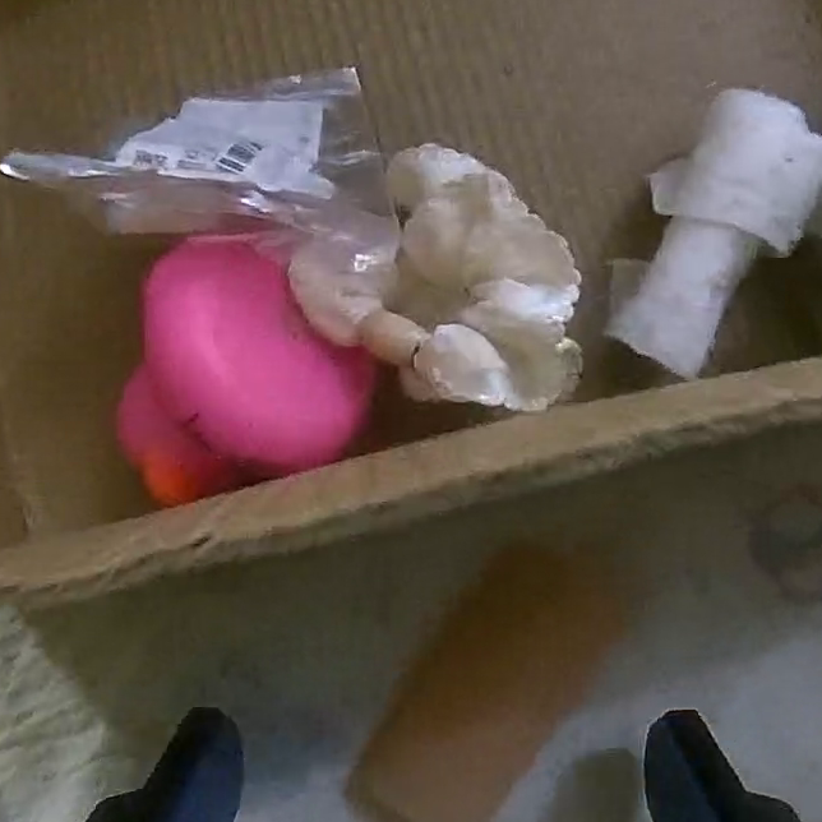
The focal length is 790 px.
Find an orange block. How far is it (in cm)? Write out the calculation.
Pixel: (490, 691)
Opposite edges: (426, 644), (554, 735)
Size in the image = √((554 - 426)² + (735 - 644)²) = 157 px
Physical size ≈ 2.6 cm
Depth = focal length · physical size / size in the image = 790 · 2.6 / 157 = 13.1 cm
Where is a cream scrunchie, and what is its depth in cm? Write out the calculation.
Pixel: (480, 282)
Opposite edges: (395, 368), (538, 215)
Size in the image = √((538 - 395)² + (368 - 215)²) = 209 px
Physical size ≈ 3.1 cm
Depth = focal length · physical size / size in the image = 790 · 3.1 / 209 = 11.7 cm
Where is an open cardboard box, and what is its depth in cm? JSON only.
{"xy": [449, 490], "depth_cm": 5.6}
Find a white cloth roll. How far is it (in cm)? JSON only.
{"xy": [723, 234], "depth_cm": 12.9}
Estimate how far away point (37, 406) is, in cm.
14.2
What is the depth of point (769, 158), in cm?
12.6
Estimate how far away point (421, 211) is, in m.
0.113
